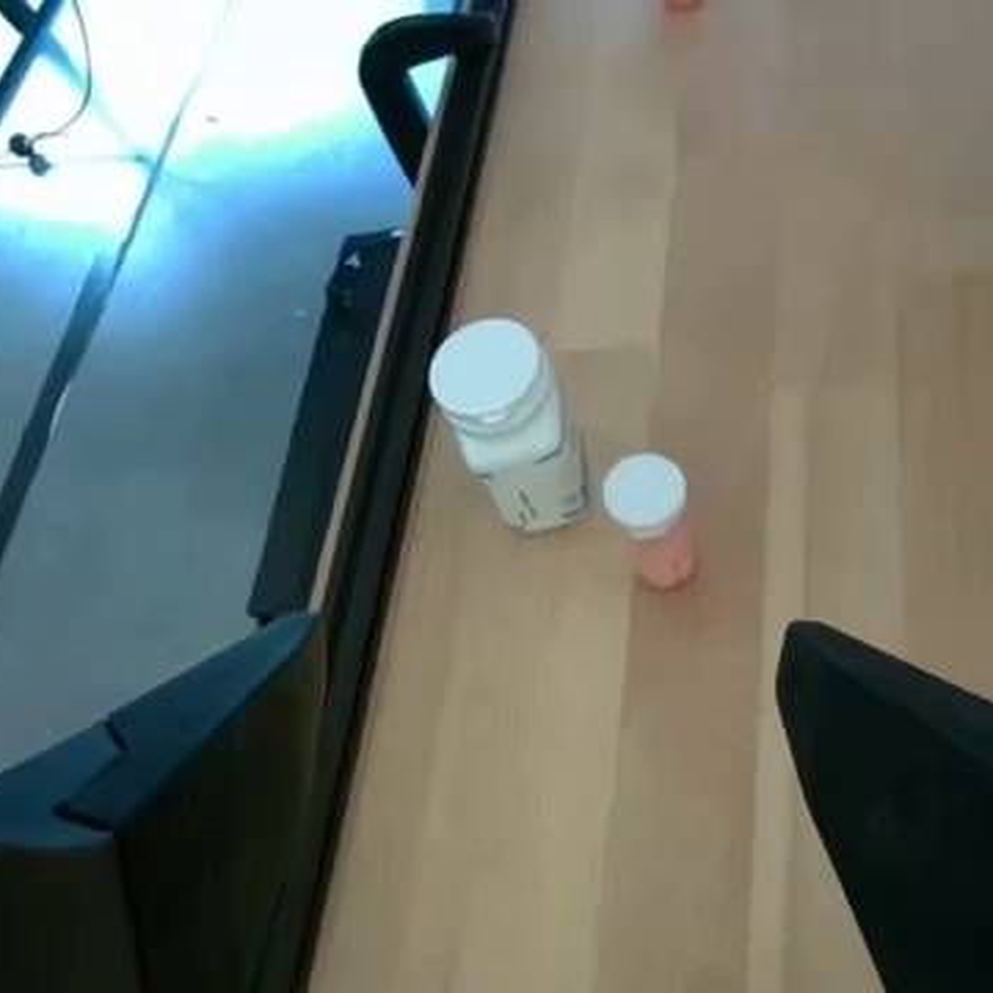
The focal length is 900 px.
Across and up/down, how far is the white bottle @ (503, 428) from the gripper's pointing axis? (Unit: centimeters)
left 0.1 centimeters, down 2.3 centimeters

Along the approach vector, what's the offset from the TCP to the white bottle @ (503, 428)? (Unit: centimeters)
roughly 19.3 centimeters

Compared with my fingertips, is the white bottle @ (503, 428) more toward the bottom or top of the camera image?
top

